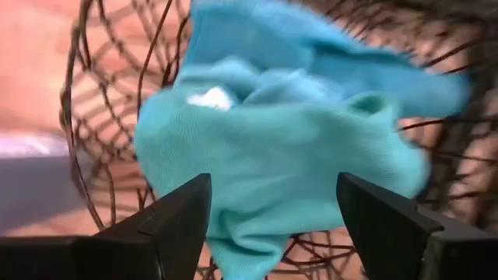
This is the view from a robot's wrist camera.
In the gripper frame, the vertical correction needed to align with the blue towel located at (x=264, y=132) is 0.4 cm up.
The remaining forward travel before the fingers are even with the blue towel located at (x=264, y=132) is 5.7 cm.
